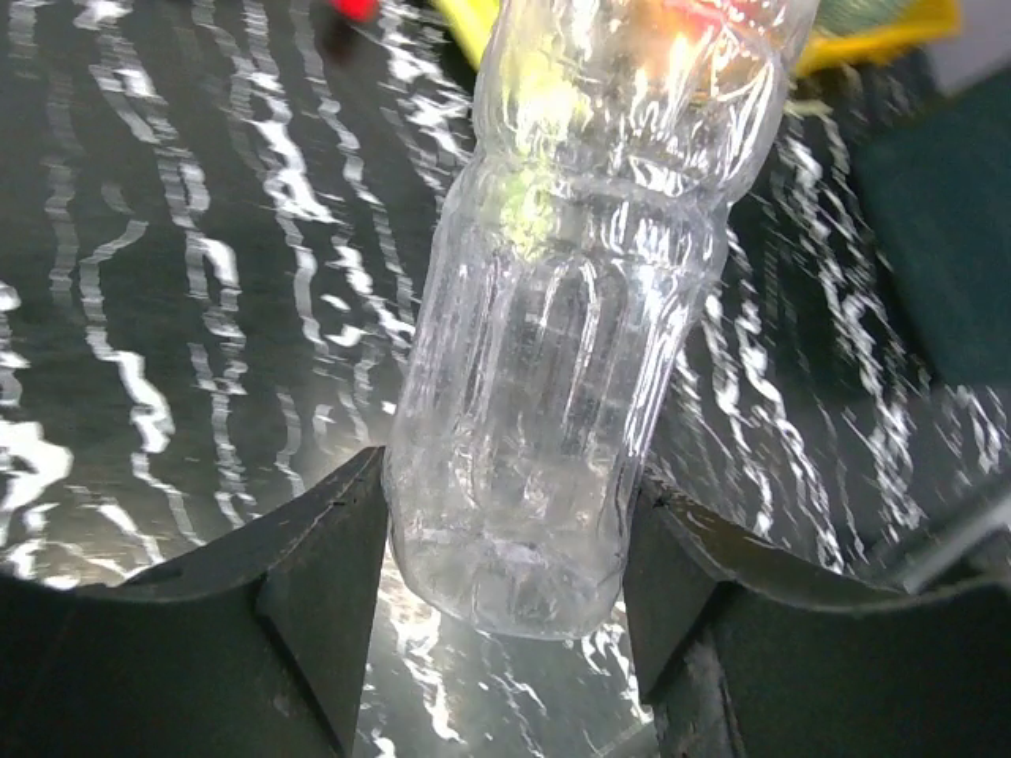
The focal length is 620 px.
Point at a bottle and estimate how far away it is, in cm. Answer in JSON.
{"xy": [626, 114], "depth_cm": 9.8}
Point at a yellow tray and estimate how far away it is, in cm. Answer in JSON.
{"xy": [886, 46], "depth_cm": 55.5}
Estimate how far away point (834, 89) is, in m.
0.582
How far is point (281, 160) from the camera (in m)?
0.349
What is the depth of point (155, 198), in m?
0.318
